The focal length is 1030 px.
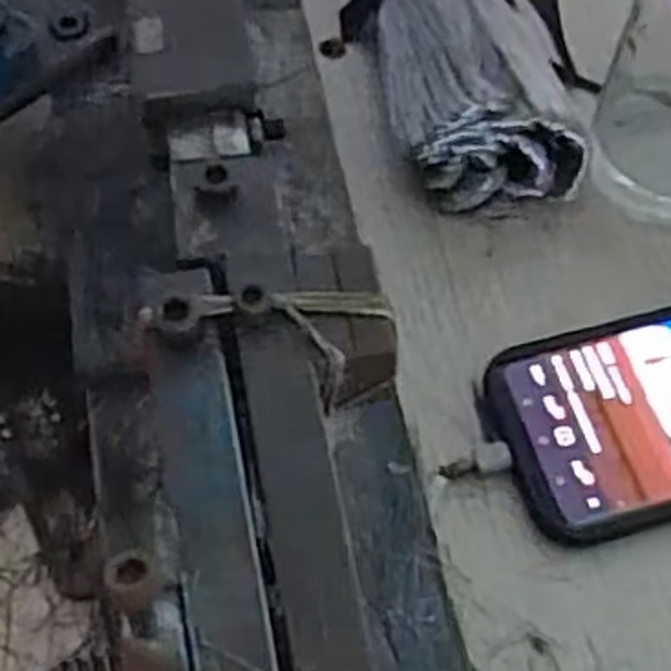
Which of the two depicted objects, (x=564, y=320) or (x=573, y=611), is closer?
(x=573, y=611)

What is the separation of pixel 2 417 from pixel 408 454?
0.154 meters

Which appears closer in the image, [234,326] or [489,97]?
[234,326]

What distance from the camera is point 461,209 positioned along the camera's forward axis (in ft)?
1.400

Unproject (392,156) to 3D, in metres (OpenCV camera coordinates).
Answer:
(0.023, -0.072, 0.418)

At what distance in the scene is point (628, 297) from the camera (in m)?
0.409

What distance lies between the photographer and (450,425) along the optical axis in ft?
1.249

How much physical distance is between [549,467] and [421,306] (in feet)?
0.276

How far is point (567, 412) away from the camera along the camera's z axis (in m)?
0.377

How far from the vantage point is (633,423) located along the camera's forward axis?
1.218 feet

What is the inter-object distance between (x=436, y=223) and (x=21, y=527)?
7.80 inches

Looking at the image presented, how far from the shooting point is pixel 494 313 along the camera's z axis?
1.345ft

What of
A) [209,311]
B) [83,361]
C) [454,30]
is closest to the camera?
[209,311]

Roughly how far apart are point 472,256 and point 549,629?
6.07 inches

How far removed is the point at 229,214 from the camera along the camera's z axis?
243 millimetres

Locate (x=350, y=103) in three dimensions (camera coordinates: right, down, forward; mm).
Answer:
(7, -102, 460)

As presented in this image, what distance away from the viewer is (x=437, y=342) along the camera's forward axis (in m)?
0.401

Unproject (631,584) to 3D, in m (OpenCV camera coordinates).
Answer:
(0.102, 0.086, 0.350)

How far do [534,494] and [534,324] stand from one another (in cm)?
7.5

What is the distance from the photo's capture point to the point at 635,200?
42.5 cm

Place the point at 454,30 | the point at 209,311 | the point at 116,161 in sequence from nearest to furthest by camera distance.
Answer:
the point at 209,311
the point at 116,161
the point at 454,30

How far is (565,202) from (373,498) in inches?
6.68

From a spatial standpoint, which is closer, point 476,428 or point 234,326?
point 234,326
